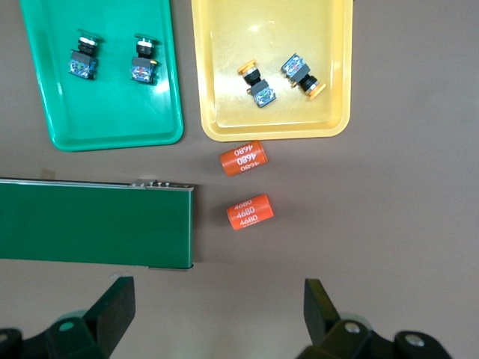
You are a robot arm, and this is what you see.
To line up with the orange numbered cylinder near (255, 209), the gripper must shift right.
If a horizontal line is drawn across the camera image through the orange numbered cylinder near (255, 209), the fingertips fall below it.
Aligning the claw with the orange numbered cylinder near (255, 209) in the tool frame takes 1.6in right and 1.6in down.
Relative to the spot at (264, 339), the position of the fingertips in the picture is higher.
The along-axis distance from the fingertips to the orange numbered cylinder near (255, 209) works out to 15.1in.
